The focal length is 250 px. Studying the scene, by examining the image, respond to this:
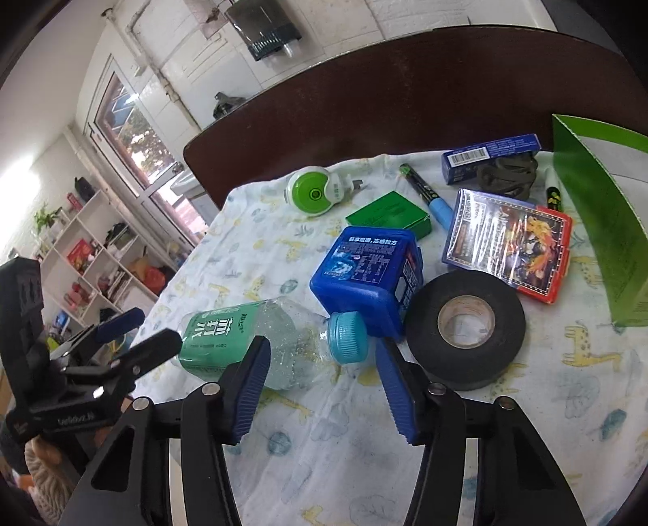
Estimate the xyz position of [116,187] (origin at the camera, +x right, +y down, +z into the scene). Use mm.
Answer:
(-1783, -770, 1507)

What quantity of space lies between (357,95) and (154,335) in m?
0.309

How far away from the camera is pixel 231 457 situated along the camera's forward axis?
141 mm

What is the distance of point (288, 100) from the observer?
0.269 m

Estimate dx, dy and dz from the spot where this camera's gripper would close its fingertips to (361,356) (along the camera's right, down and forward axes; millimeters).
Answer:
(20, 8, 3)

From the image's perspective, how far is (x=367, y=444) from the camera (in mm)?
119

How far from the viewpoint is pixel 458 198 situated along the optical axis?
156mm

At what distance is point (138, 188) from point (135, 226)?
346 millimetres

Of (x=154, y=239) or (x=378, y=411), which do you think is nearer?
(x=378, y=411)

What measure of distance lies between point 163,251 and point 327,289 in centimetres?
242.2

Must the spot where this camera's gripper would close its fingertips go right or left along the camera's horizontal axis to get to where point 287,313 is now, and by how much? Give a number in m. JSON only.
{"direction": "left", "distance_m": 0.022}

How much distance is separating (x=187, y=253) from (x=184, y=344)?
7.667 feet

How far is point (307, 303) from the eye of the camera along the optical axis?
216 millimetres

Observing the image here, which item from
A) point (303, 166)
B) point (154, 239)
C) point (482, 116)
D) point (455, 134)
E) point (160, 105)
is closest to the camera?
point (482, 116)

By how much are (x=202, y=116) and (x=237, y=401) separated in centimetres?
121.9

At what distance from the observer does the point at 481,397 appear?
10.8cm

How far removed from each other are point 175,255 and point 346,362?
2450mm

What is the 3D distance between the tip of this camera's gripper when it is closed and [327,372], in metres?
0.045

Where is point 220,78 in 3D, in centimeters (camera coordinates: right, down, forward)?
(-40.0, -78.4, 69.2)

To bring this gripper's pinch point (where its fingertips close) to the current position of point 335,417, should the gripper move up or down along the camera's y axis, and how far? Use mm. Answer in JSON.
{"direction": "down", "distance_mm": 52}

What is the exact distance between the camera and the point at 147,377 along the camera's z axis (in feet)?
0.821

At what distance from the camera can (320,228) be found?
0.284 m

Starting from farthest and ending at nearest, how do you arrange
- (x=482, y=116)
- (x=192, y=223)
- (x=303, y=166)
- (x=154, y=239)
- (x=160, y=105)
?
(x=192, y=223) → (x=154, y=239) → (x=160, y=105) → (x=303, y=166) → (x=482, y=116)

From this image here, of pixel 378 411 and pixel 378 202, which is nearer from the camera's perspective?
pixel 378 411

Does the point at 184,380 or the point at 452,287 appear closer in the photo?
the point at 452,287

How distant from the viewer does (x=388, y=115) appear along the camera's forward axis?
242 millimetres

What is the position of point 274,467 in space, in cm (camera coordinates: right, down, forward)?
(-3.1, 12.6, 12.7)
